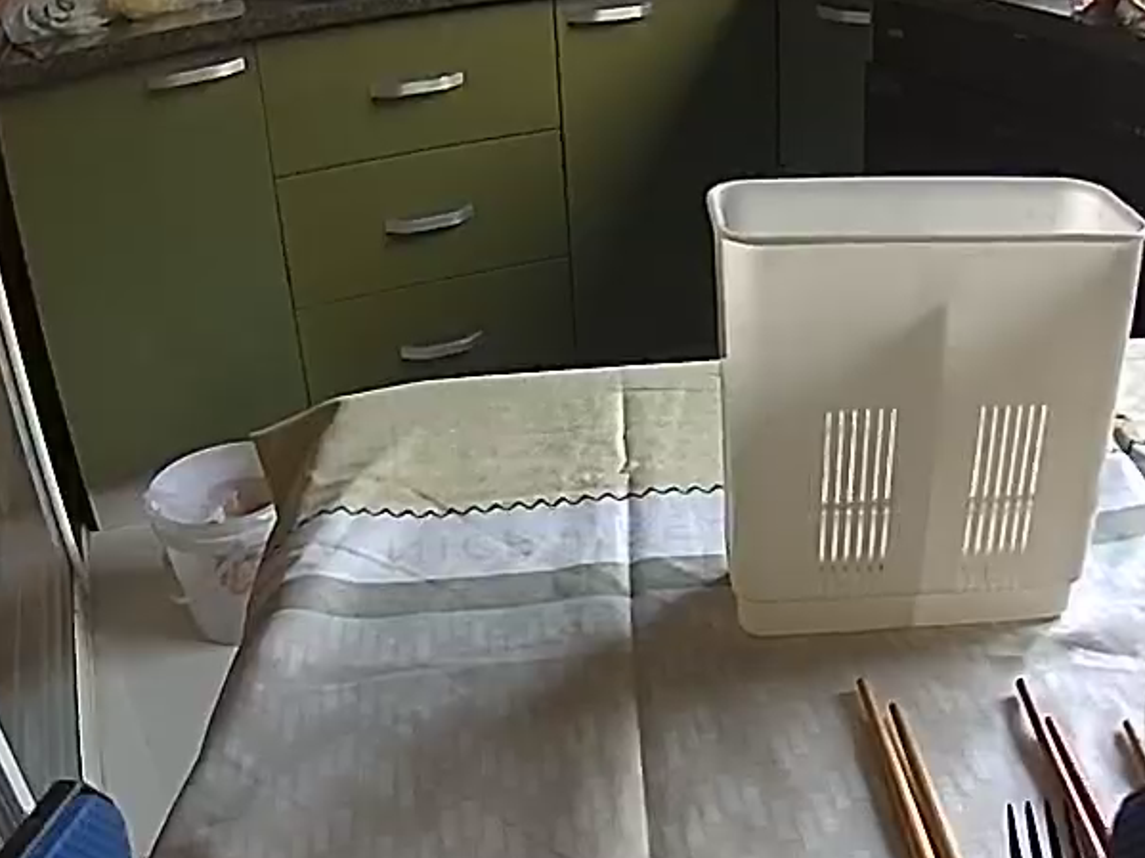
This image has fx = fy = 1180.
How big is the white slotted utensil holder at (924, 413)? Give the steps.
Real span: about 16.6 cm
Edge pixels: (927, 179), (944, 628)
Apparent span = sqrt((944 - 927)^2 + (628 - 179)^2) = 449 px
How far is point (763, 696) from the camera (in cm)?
40.8
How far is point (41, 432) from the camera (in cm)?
169.0
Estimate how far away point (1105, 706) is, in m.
0.389
